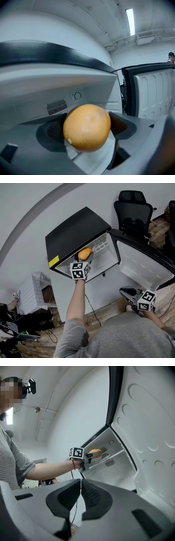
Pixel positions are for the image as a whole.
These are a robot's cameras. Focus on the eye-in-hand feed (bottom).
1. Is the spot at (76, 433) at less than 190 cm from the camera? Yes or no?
yes
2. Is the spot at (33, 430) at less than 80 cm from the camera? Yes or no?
no
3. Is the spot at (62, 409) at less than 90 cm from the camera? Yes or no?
no
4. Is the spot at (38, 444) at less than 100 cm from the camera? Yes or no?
no
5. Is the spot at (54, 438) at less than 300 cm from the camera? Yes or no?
yes
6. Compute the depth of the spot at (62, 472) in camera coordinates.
Looks like 28 cm.
